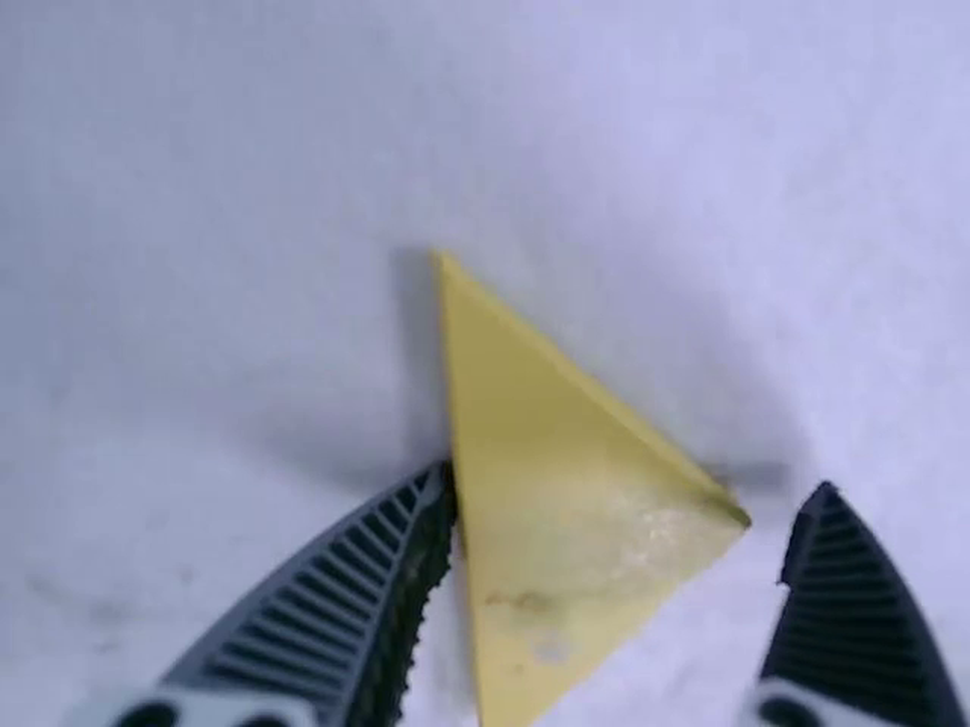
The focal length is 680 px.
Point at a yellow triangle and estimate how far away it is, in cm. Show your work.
Pixel: (587, 515)
Opposite edges: (459, 493), (699, 469)
Size in pixels = √((699 - 459)² + (493 - 469)²) = 241 px
Real size ≈ 4.4 cm
Distance = focal length · real size / size in pixels = 680 · 4.4 / 241 = 12.4 cm
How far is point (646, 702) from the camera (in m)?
0.15
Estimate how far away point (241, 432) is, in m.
0.13
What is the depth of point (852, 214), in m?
0.11
